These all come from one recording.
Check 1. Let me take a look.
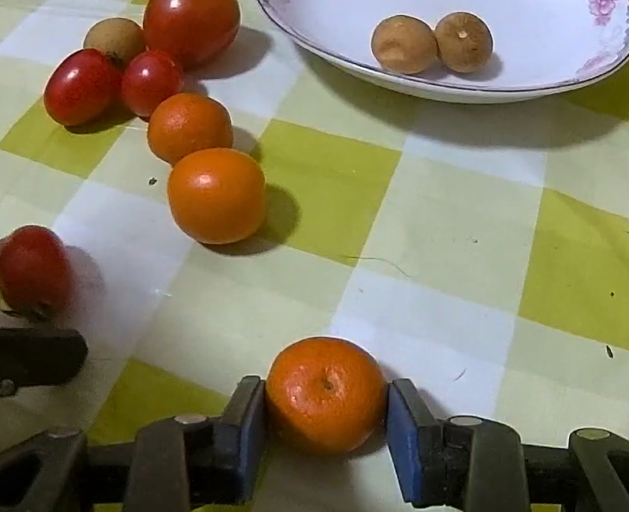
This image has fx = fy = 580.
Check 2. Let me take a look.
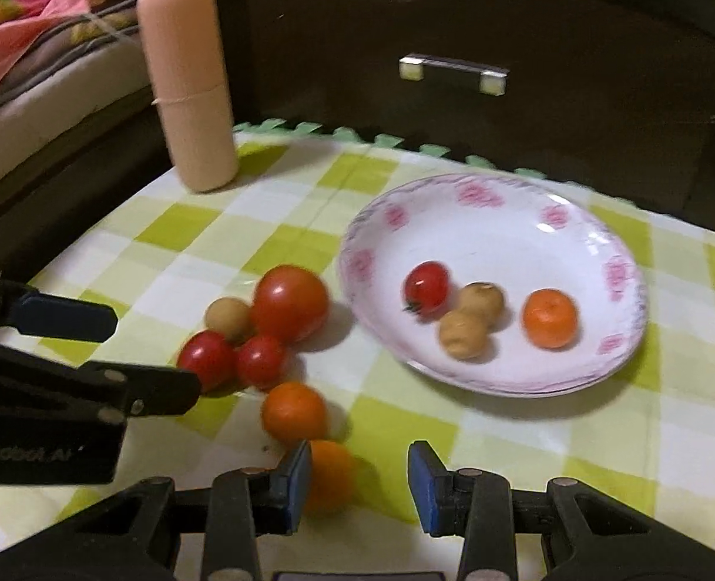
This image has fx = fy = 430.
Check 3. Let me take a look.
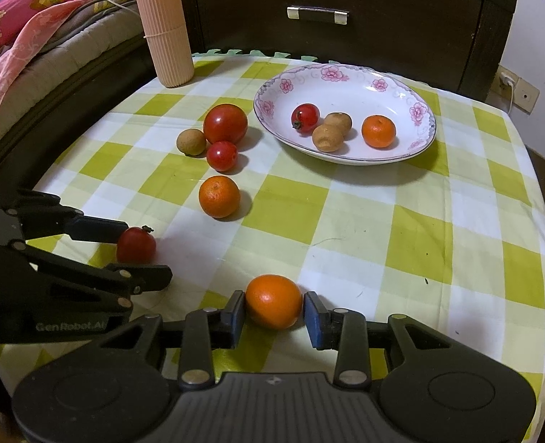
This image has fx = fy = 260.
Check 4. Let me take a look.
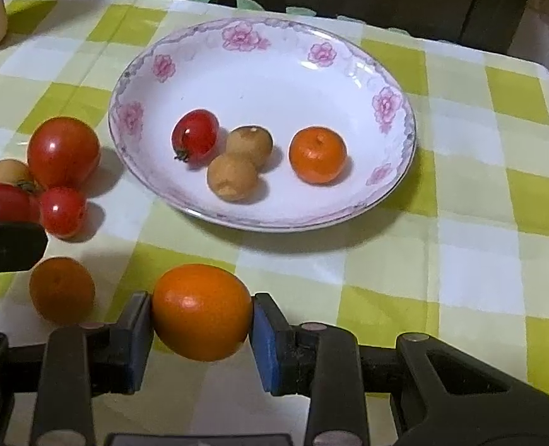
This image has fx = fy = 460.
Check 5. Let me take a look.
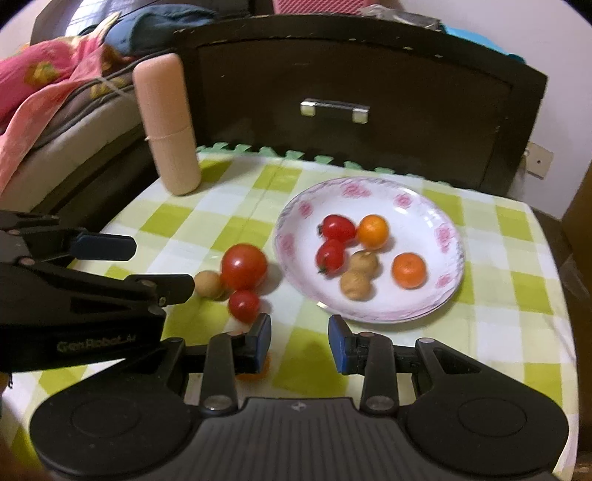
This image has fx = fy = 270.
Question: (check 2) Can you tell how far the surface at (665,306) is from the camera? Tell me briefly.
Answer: I'd say 0.25 m.

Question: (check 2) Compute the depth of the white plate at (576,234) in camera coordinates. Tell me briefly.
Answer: Roughly 0.27 m from the viewpoint.

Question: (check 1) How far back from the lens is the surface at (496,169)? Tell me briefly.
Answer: 0.22 m from the camera.

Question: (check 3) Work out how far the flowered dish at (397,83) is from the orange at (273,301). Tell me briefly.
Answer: About 0.28 m, straight-line.

